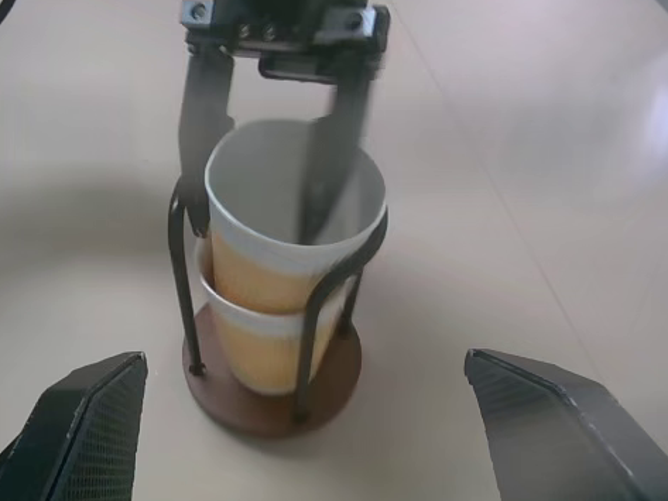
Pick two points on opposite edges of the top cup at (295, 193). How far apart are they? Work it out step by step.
Actual size ≈ 7.5 cm
Edges: (288, 121), (306, 300)
Apparent size = √((306 − 288)² + (300 − 121)²) = 180 px
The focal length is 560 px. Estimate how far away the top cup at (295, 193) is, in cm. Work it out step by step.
Distance from the camera = focal length × actual size / apparent size = 560 × 7.5 / 180 = 23.3 cm
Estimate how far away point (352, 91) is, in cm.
19.3
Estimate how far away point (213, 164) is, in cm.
21.6
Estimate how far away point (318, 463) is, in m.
0.307
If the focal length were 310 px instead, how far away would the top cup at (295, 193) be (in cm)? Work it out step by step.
Distance from the camera = focal length × actual size / apparent size = 310 × 7.5 / 180 = 12.9 cm
